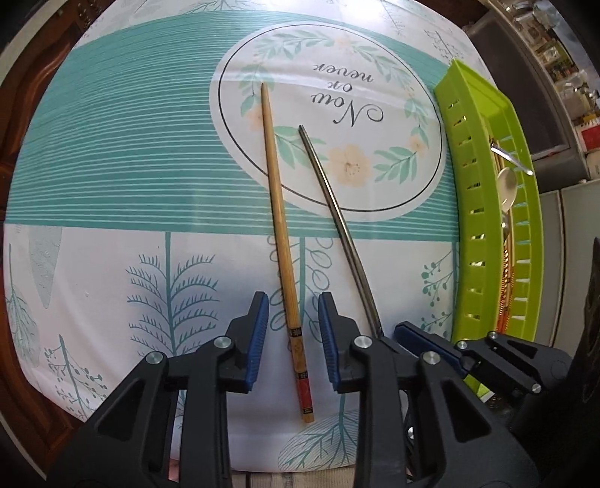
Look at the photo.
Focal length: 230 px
Range to the wooden chopstick at (279,240)? Give it in millimetres. Reply in plain English.
In camera coordinates, the wooden chopstick at (279,240) has a depth of 131 mm.
What's the depth of the spot at pixel (206,312) in this frame? Give it in millimetres. Reply in plain English.
Seen from the camera, the spot at pixel (206,312) lies at a depth of 123 mm.
Measure how far the spot at pixel (190,329) and the wooden chopstick at (279,240) are from each other. Give it in millimetres. Reply in plain English.
The spot at pixel (190,329) and the wooden chopstick at (279,240) are 76 mm apart.
Less than 80 mm between the lens and the round floral emblem at (330,112)? Write 1 for yes and 0 for no.
0
Which would the camera see as farther away: the spot at pixel (179,323) or the spot at pixel (339,61)? Reply in plain English.
Of the spot at pixel (179,323) and the spot at pixel (339,61), the more remote from the camera is the spot at pixel (339,61).
